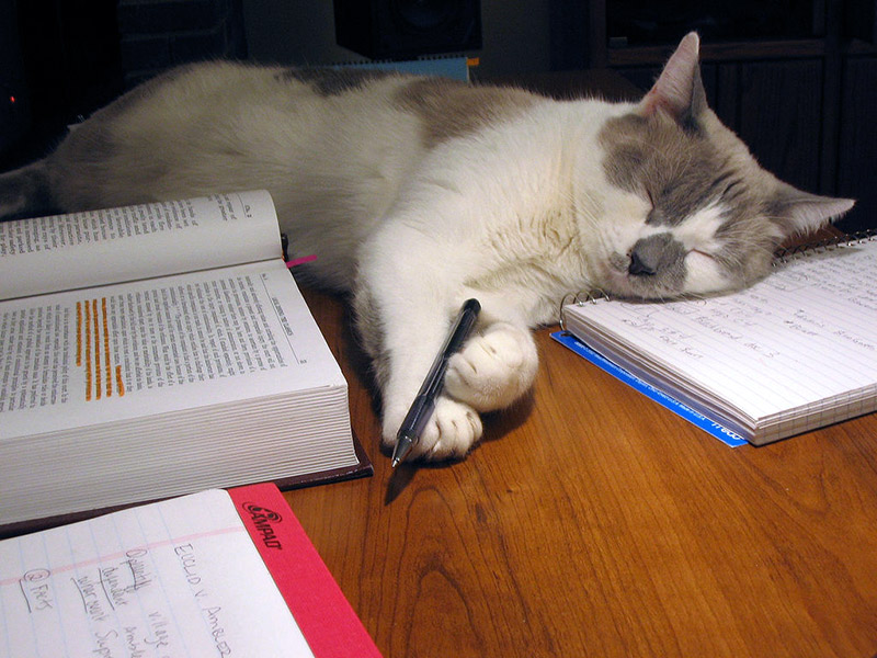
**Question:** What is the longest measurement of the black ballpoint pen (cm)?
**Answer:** 13 cm

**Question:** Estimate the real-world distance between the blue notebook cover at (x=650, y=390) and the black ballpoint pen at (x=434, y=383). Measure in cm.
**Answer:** 18 cm

